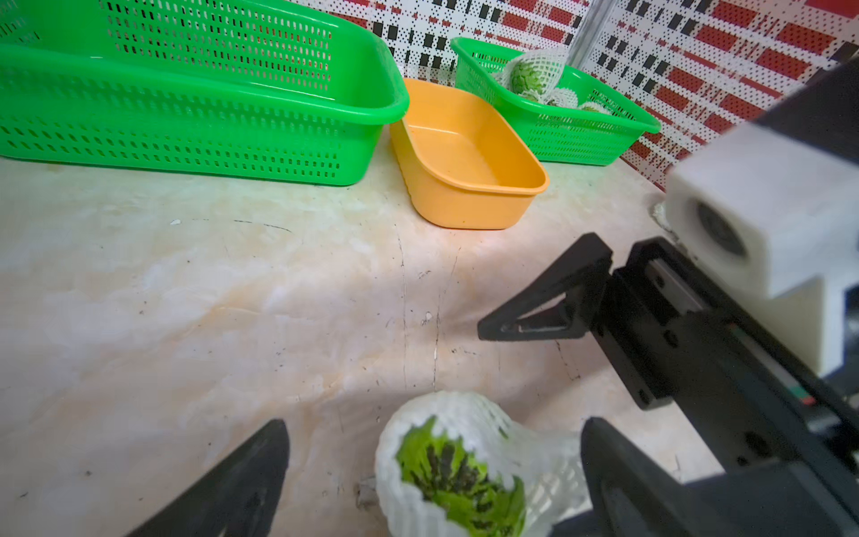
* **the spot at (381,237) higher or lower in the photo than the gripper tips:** higher
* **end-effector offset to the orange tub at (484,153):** 0.078 metres right, 0.023 metres up, 0.420 metres forward
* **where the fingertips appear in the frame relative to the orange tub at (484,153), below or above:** below
